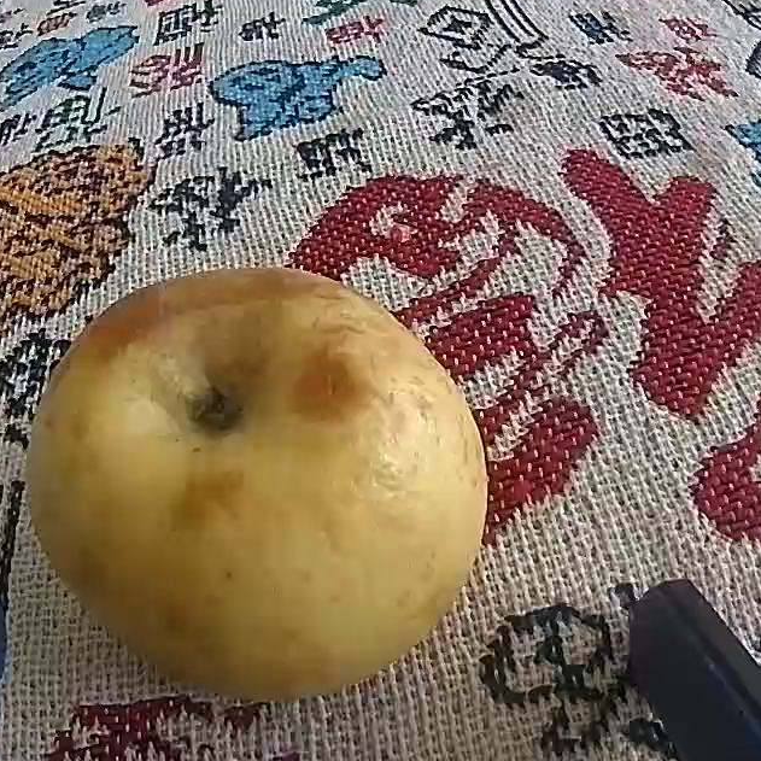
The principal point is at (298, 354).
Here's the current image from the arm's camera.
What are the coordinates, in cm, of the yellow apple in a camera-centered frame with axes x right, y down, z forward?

[-0.7, 1.2, 8.7]

